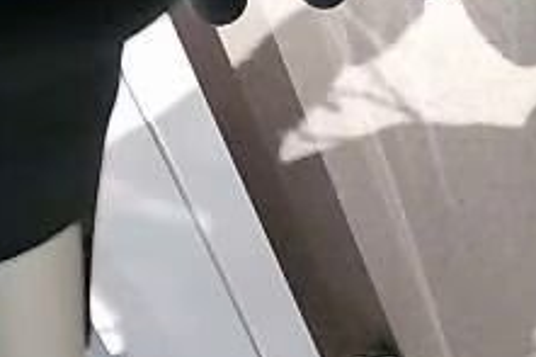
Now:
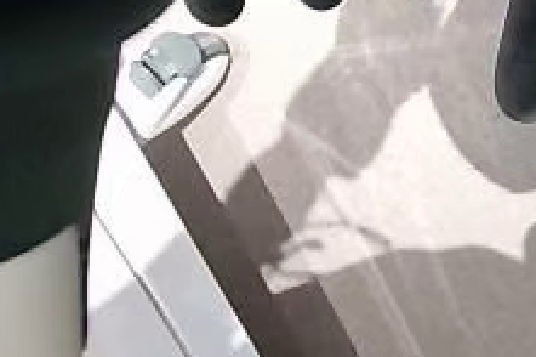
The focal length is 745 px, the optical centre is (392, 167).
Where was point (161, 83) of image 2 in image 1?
out of view
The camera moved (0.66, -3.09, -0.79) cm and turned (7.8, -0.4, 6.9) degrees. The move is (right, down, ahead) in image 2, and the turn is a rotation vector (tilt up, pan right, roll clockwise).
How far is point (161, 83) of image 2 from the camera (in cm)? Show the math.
Match in image 1: out of view, so can't triangulate
Depth by eye ≈ 64.9 cm
